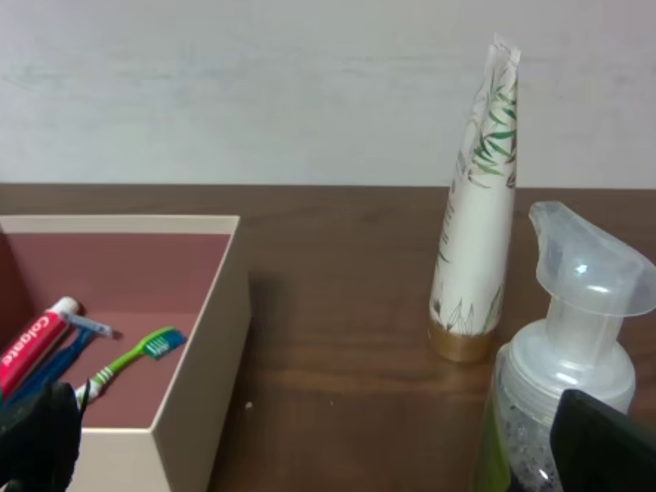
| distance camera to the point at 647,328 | 37 cm |
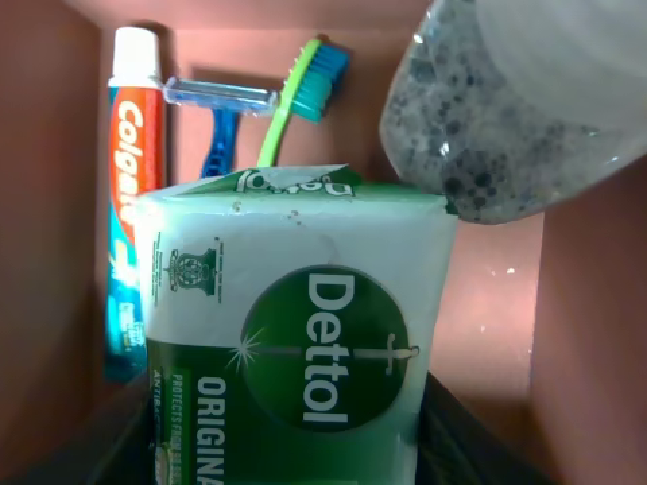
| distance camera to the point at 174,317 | 7 cm |
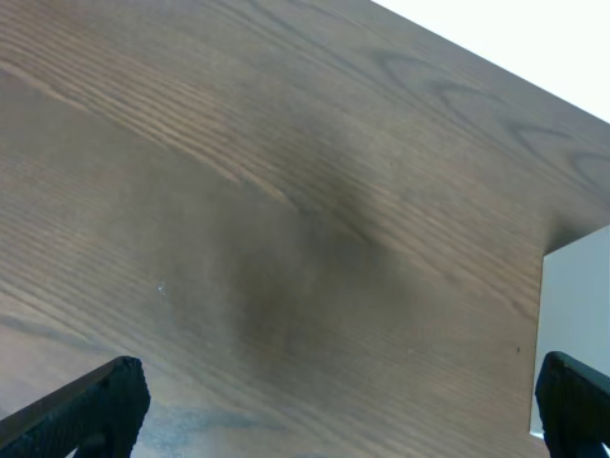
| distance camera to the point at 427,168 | 46 cm |
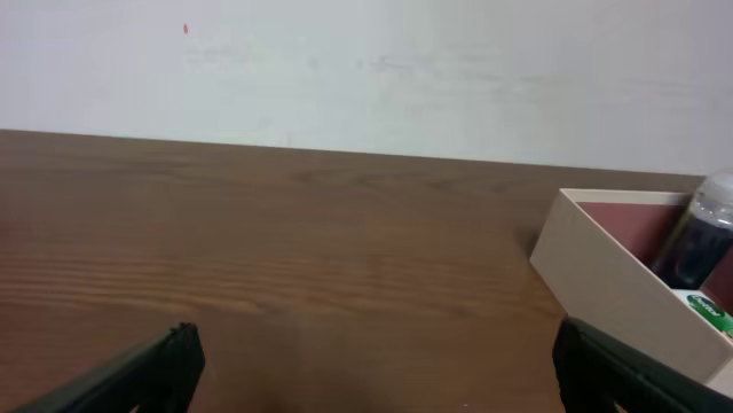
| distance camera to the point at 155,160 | 52 cm |
